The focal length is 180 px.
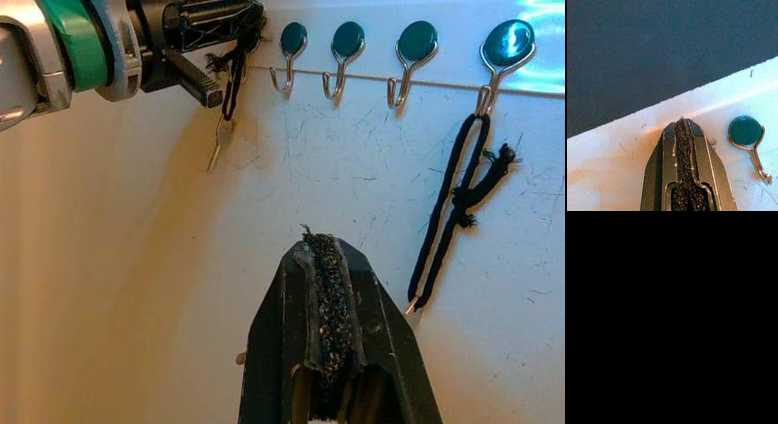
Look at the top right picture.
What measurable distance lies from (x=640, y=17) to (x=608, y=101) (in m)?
0.06

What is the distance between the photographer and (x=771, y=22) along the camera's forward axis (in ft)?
0.36

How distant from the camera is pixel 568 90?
0.13 meters

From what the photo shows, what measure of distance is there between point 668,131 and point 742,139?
4.8 centimetres

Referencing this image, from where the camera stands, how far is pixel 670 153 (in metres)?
0.08

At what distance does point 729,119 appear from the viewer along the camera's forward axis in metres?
0.11

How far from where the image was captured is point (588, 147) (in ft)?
0.40

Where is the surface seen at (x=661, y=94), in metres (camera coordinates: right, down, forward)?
(-0.008, -0.008, 0.120)

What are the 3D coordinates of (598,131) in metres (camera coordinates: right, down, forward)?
(-0.052, 0.018, 0.122)

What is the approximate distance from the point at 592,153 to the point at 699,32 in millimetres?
109

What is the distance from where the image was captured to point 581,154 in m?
0.12

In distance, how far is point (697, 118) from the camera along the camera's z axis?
4.41 inches

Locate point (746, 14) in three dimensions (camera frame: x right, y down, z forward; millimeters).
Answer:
(44, -55, 110)

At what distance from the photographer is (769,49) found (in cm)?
11.1

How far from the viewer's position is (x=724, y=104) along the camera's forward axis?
11.3 cm

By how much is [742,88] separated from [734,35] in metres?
0.03

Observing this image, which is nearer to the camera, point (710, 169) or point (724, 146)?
point (710, 169)

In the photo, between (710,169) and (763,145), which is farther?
(763,145)

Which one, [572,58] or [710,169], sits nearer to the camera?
[710,169]

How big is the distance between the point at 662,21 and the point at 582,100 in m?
0.08

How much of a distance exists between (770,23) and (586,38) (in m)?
0.12
